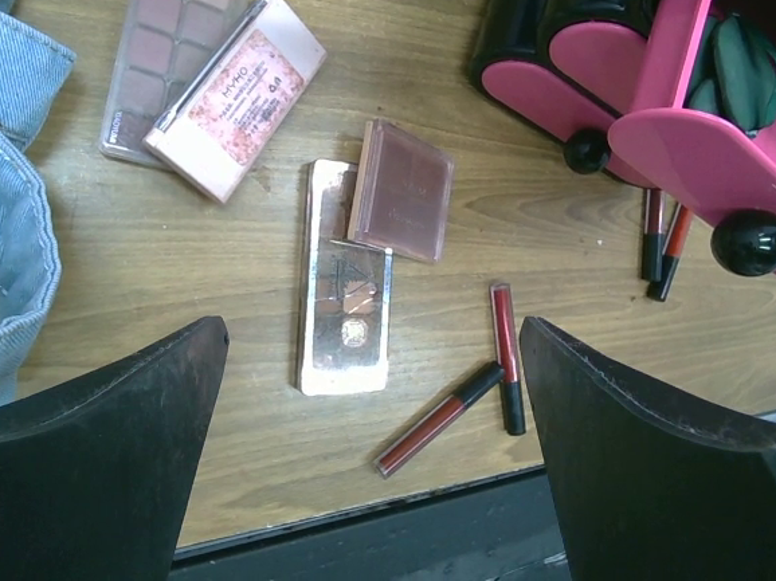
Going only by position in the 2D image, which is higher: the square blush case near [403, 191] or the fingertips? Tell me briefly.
The square blush case near [403, 191] is higher in the 2D image.
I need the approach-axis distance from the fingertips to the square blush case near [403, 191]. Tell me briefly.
Roughly 142 mm ahead of the tips.
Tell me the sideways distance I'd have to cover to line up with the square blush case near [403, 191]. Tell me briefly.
12 mm to the right, roughly.
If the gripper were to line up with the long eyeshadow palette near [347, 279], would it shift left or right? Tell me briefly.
My answer: left.
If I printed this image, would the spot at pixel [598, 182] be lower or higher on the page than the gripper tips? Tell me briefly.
In the image, the spot at pixel [598, 182] appears higher than the gripper tips.
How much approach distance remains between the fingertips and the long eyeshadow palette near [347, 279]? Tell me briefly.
103 mm more.
